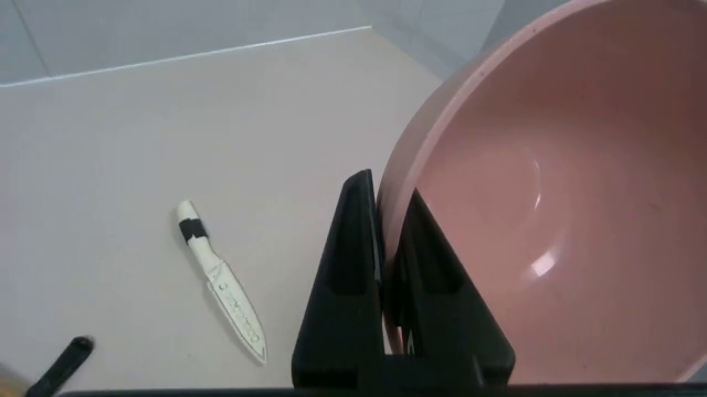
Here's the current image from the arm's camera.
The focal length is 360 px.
Question: How wide is the white knife from the gripper's point of view in centimetres? Roughly is fine.
Answer: 3

Question: Check which of the white knife and the pink bowl is farther from the camera.
Answer: white knife

